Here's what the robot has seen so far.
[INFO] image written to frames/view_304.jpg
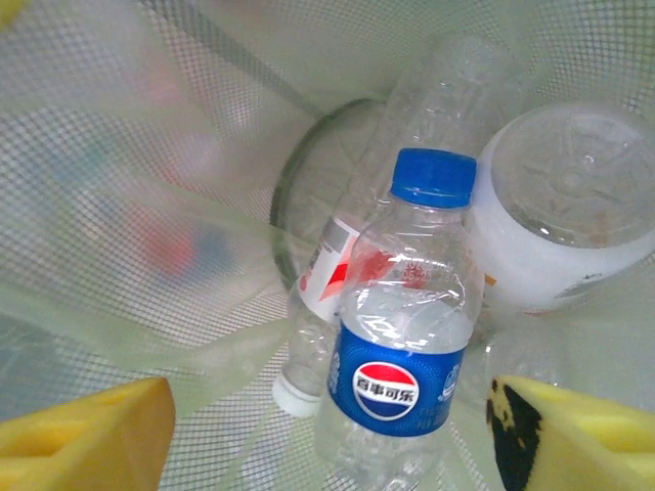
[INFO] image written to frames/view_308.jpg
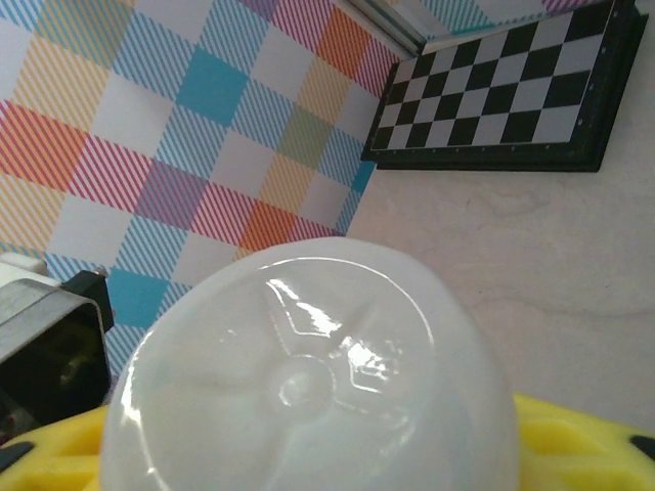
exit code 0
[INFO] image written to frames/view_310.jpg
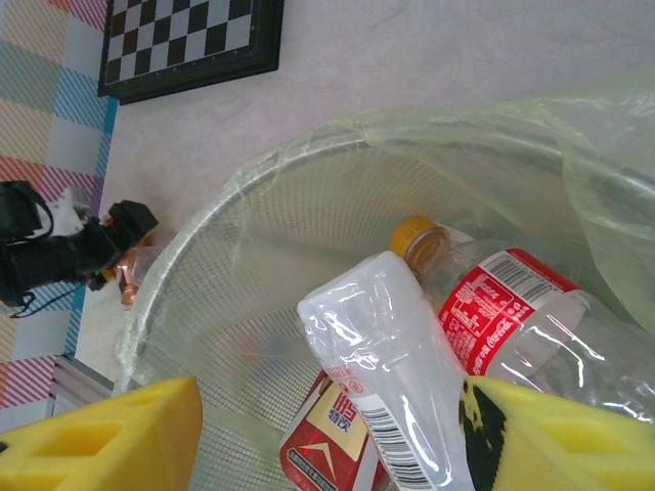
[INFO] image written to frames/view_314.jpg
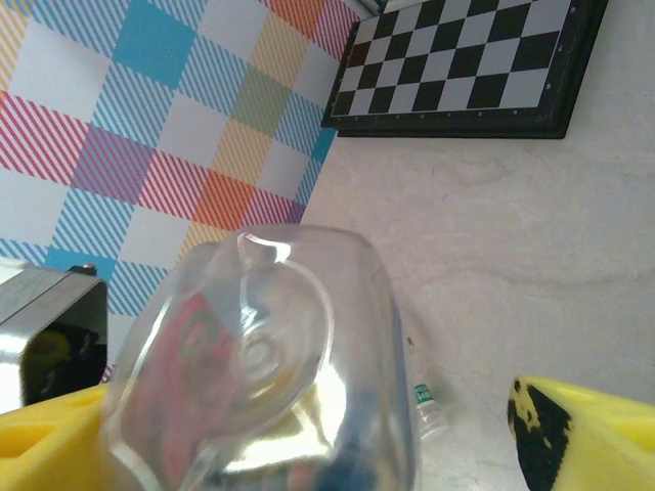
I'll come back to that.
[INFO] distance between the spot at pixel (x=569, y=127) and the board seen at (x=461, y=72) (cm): 13.9
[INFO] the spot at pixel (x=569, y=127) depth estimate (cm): 41.2
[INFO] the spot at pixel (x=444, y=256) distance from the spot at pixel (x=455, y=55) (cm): 24.5
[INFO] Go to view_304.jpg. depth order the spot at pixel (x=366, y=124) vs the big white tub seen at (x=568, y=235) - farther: spot at pixel (x=366, y=124)
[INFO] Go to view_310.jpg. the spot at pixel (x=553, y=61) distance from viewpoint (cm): 36.1
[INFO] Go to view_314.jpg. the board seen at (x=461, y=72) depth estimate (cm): 47.6
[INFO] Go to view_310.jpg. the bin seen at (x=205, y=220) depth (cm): 17.3
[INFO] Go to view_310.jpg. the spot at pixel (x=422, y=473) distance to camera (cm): 15.2
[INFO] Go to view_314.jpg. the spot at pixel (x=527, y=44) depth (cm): 42.3
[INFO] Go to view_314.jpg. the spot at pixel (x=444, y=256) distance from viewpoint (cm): 48.6
